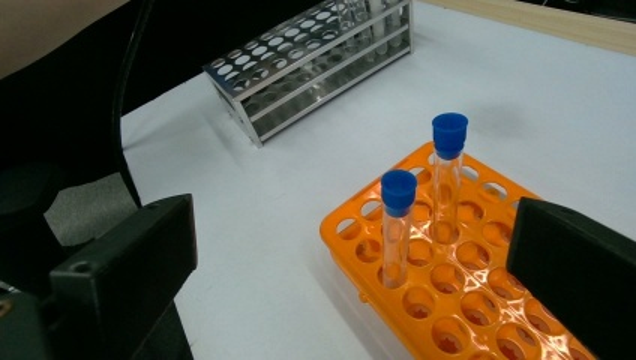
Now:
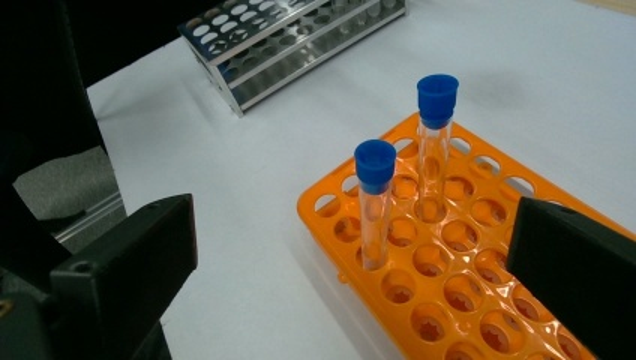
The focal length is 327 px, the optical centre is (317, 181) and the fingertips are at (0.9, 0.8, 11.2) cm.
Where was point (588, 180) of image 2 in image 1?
[590, 204]
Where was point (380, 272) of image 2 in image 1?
[400, 289]
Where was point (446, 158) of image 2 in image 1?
[458, 185]
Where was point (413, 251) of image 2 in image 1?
[430, 270]
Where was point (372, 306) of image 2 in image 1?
[394, 322]
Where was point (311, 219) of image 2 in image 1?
[333, 242]
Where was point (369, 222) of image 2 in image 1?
[389, 244]
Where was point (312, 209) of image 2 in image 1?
[334, 232]
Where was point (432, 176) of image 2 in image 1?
[445, 201]
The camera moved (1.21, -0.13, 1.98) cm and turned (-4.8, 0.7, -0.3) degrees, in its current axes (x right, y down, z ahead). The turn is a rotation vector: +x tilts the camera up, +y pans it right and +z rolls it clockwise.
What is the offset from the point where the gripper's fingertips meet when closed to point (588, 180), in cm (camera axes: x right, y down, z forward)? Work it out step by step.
In image 1: (590, 204)
Lens distortion: small
Corrected for the turn = (590, 204) rotated by (4.8, -0.7, 0.3) degrees = (583, 178)
Shift in x = 583 - 588 = -5 px, too small to triangulate
Depth ≈ 22.8 cm
Right of the camera ≈ 19.2 cm
Down from the camera ≈ 0.0 cm
Offset = (right, down, depth) - fingertips = (19.2, 0.0, 22.8) - (0.9, 0.8, 11.2) = (18.3, -0.8, 11.6) cm
If I closed now, would that point be between the fingertips? no
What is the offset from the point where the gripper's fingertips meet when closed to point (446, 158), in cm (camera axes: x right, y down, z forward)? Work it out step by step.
In image 1: (458, 185)
Lens distortion: small
Corrected for the turn = (458, 185) rotated by (4.8, -0.7, 0.3) degrees = (454, 158)
Shift in x = 454 - 446 = 8 px, too small to triangulate
Depth ≈ 15.8 cm
Right of the camera = (x - centre x) · depth / focal length = (446 - 317) · 15.8 / 327 = 6.2 cm
Down from the camera = (y - centre y) · depth / focal length = (158 - 181) · 15.8 / 327 = -1.1 cm
Offset = (right, down, depth) - fingertips = (6.2, -1.1, 15.8) - (0.9, 0.8, 11.2) = (5.3, -1.9, 4.6) cm
If I closed now, would that point be between the fingertips? no
